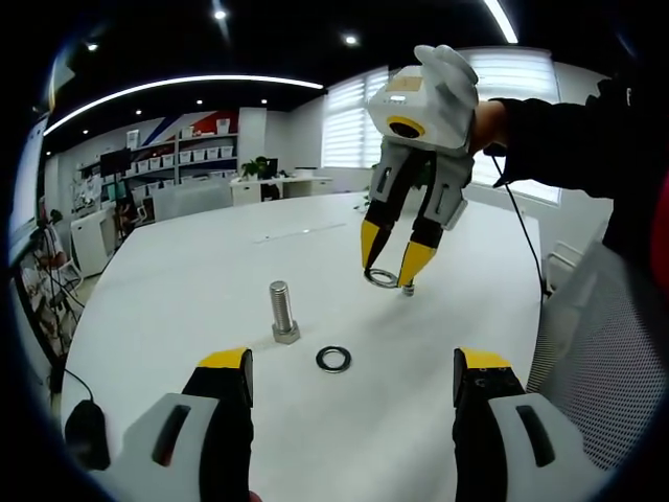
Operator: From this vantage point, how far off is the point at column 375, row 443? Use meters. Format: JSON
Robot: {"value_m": 0.122}
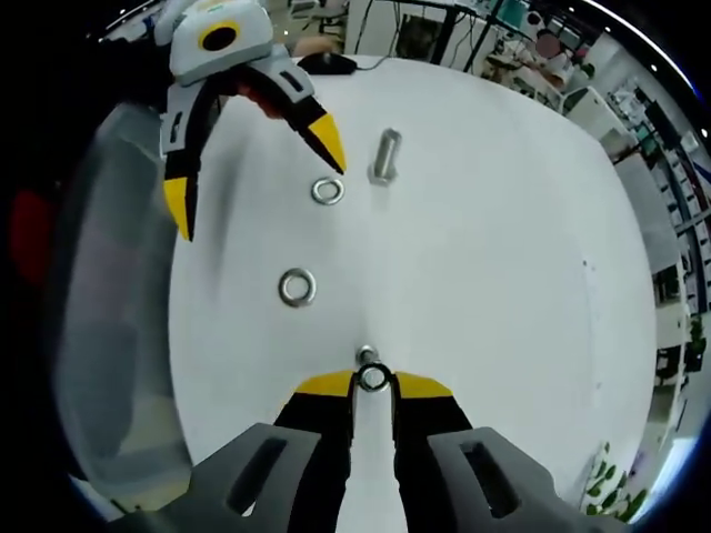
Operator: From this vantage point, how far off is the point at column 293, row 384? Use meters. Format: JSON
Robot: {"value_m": 0.189}
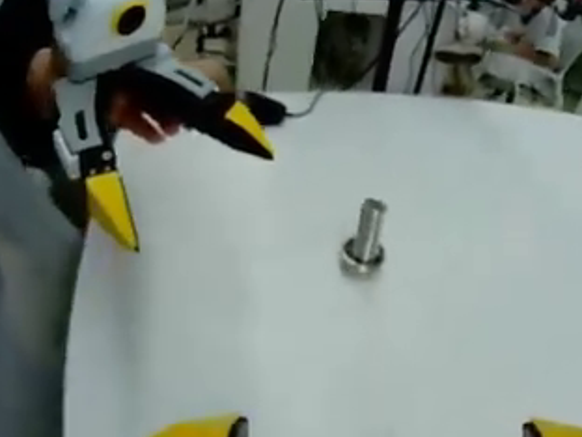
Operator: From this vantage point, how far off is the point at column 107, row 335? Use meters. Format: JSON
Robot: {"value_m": 0.267}
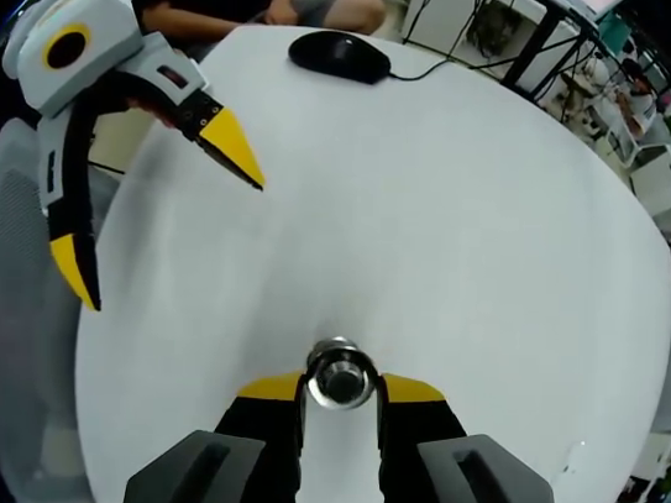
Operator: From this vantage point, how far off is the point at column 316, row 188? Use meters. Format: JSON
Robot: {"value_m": 0.201}
